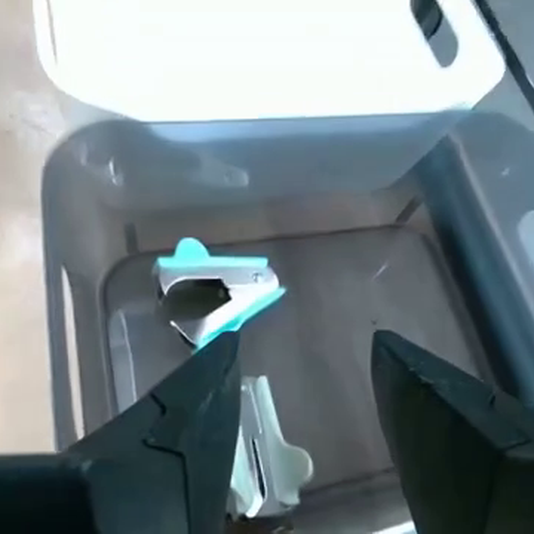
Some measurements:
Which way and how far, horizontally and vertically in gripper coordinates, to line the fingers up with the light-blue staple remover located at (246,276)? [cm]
Left 2.0 cm, down 2.2 cm.

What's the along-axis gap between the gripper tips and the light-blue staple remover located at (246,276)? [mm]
101 mm.

